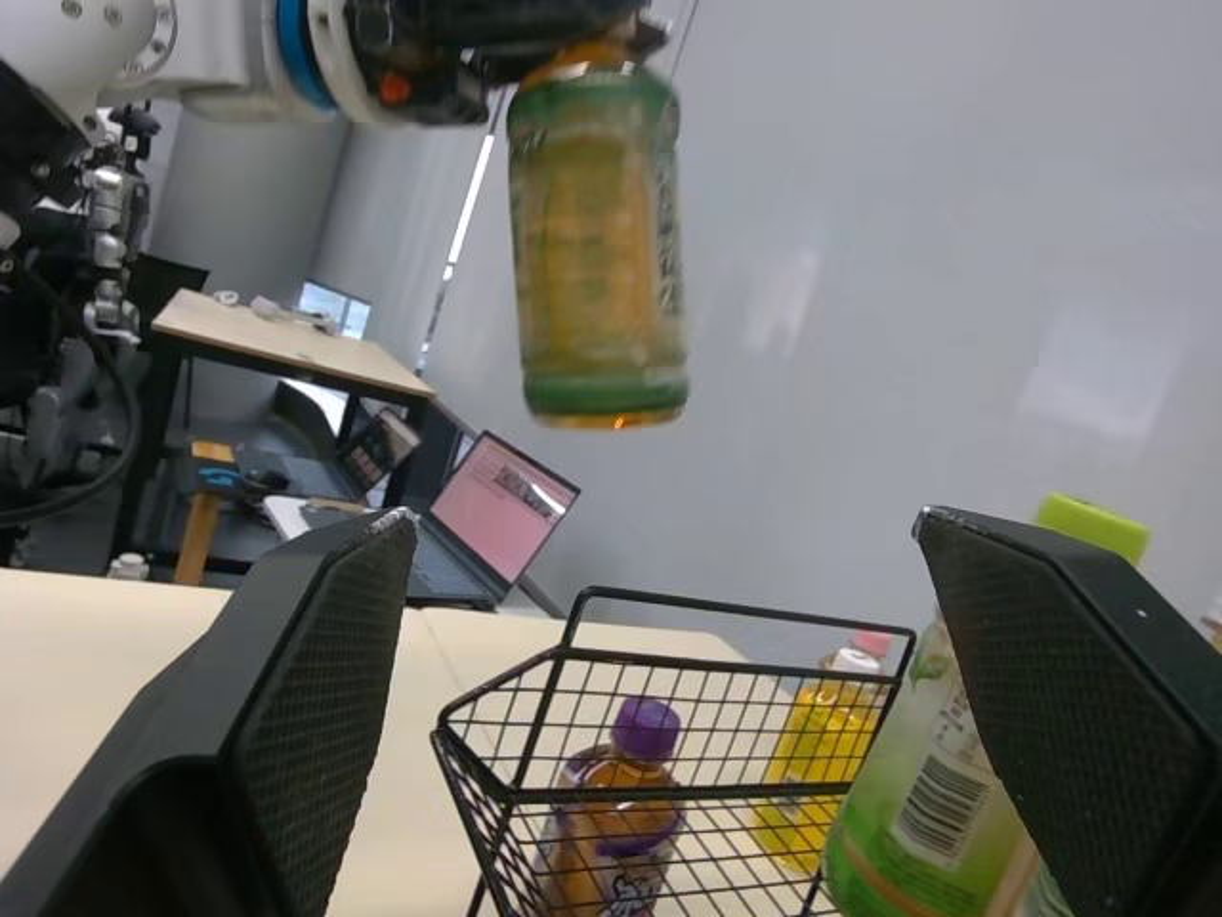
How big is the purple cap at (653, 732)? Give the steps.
Real span ≈ 2.8 cm
Endpoints: (617, 715), (674, 743)
Apparent span = sqrt((674 - 617)^2 + (743 - 715)^2) = 64 px
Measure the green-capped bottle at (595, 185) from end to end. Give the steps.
Real span ≈ 11.9 cm
Endpoints: (591, 43), (602, 427)
Apparent span = sqrt((602 - 591)^2 + (427 - 43)^2) = 384 px
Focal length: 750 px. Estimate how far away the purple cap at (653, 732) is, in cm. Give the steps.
Distance from the camera = focal length * real span / apparent span = 750 * 2.8 / 64 = 32.8 cm
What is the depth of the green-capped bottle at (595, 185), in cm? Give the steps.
Distance from the camera = focal length * real span / apparent span = 750 * 11.9 / 384 = 23.2 cm
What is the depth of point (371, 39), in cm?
24.1
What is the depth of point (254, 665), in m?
0.06
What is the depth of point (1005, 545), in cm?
8.2
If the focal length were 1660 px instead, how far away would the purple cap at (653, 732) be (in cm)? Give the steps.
Distance from the camera = focal length * real span / apparent span = 1660 * 2.8 / 64 = 72.6 cm
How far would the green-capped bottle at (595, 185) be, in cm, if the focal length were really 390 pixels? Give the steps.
Distance from the camera = focal length * real span / apparent span = 390 * 11.9 / 384 = 12.1 cm
